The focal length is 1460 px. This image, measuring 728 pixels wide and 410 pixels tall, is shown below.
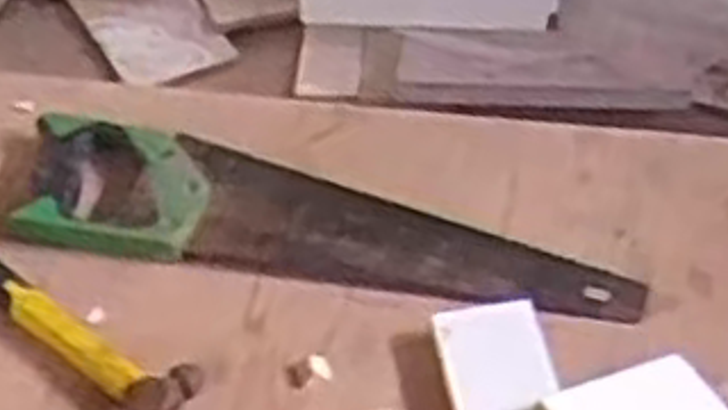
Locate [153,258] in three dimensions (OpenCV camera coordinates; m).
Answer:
(-0.138, 0.035, 0.968)

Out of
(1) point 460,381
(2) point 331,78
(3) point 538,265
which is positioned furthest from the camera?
(2) point 331,78

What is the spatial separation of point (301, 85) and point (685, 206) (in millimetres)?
1528

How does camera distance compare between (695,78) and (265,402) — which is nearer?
(265,402)

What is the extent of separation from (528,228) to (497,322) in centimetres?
13.1

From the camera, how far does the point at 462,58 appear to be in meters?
2.217

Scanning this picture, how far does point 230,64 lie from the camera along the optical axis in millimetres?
2429

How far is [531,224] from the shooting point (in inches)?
39.32

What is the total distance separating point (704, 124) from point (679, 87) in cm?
6.7

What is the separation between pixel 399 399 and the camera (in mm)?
859

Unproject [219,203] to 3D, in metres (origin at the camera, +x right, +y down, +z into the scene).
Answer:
(-0.096, -0.001, 0.981)

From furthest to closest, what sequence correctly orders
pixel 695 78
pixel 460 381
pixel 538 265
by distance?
pixel 695 78 > pixel 538 265 > pixel 460 381

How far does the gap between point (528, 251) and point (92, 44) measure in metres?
1.609

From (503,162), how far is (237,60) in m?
1.464

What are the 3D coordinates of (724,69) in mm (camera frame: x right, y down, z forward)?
(541, -204, 2187)

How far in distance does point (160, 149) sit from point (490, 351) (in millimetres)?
300

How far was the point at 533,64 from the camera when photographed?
7.308ft

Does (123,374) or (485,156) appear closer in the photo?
(123,374)

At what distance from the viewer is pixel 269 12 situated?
2361mm

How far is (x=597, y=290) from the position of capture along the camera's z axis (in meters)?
0.928

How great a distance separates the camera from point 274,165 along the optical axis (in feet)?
3.323

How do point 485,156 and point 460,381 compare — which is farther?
point 485,156

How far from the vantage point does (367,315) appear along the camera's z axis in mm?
918
